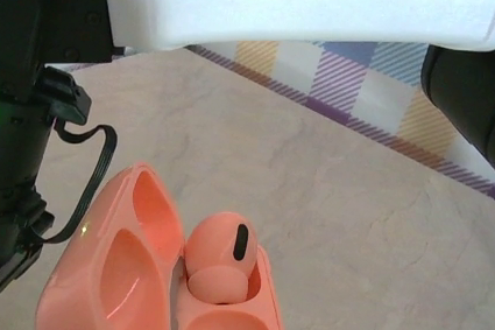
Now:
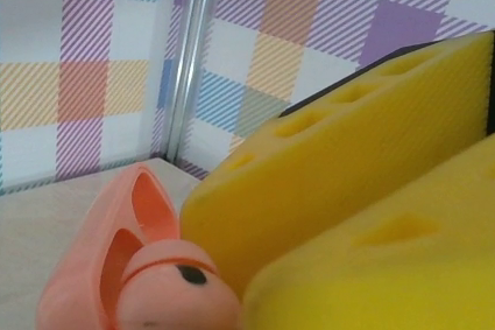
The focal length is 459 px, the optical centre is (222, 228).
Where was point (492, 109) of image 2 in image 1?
out of view
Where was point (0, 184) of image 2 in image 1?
hidden
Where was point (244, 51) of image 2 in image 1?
out of view
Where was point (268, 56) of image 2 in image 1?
out of view
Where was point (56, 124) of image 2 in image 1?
hidden
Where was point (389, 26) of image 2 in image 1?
out of view
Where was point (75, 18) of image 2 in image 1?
out of view
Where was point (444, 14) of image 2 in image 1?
out of view
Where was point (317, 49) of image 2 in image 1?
out of view
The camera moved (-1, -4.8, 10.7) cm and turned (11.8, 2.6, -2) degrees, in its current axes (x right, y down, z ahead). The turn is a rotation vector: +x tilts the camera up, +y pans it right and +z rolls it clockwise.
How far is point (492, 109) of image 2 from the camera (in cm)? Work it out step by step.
Match in image 1: out of view, so can't triangulate
Estimated depth ≈ 7.8 cm
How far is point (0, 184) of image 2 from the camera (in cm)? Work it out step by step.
Match in image 1: hidden, so can't triangulate
Estimated depth ≈ 62.8 cm
